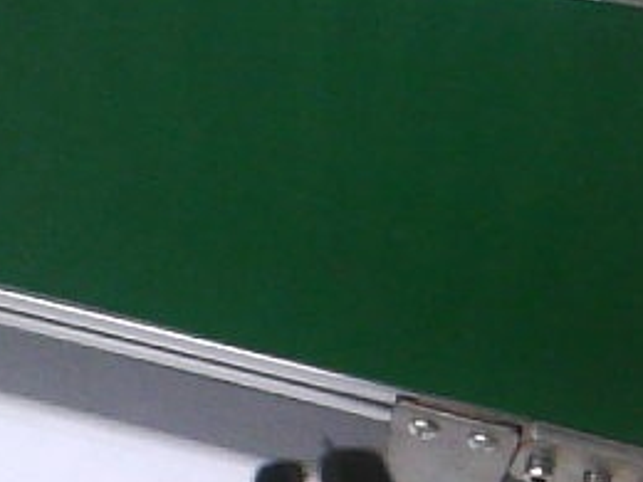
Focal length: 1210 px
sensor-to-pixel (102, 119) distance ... 0.35 m
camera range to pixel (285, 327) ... 0.32 m
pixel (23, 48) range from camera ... 0.37 m
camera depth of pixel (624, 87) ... 0.37 m
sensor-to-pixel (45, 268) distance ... 0.33 m
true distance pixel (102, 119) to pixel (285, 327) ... 0.09 m
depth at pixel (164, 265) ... 0.33 m
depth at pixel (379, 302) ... 0.33 m
